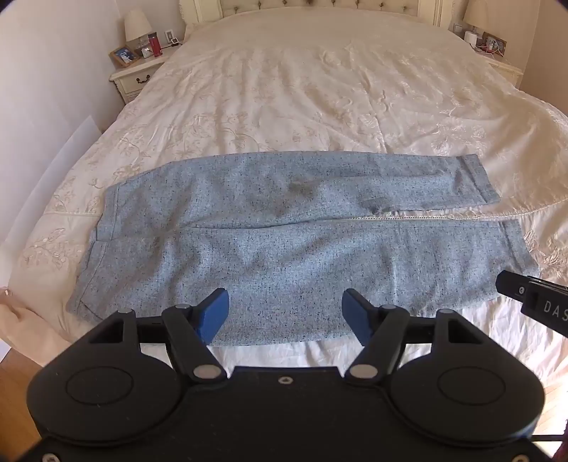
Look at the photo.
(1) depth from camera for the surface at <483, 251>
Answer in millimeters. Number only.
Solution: 376
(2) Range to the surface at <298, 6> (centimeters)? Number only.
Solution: 126.4
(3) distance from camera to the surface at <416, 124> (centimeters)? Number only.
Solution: 57.8
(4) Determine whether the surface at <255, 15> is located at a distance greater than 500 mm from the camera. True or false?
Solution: True
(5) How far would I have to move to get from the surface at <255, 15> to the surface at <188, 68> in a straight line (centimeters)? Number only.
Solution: 73.4
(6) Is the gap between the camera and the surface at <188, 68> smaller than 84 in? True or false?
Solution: True
